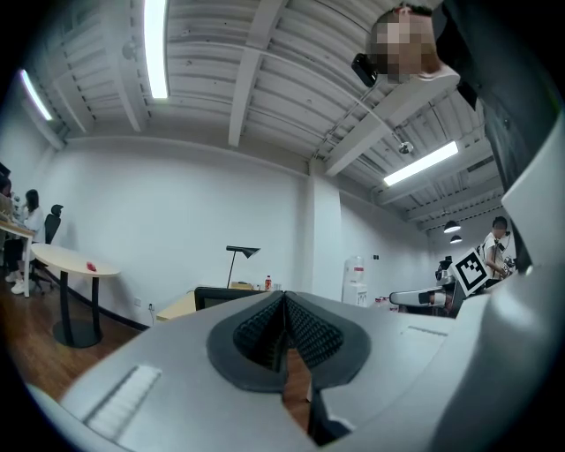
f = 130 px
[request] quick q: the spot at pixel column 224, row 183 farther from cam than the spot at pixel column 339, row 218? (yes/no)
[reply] No
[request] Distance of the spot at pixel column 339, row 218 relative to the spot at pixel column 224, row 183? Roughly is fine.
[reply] 1.8 m
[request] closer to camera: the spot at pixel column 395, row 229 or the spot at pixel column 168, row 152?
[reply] The spot at pixel column 168, row 152
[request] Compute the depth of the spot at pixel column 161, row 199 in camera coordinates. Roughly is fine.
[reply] 1.3 m
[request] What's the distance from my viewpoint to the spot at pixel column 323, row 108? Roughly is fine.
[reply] 1.4 m
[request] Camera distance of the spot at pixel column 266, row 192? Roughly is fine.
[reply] 1.9 m
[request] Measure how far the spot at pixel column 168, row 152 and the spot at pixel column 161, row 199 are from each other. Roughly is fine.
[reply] 0.8 m
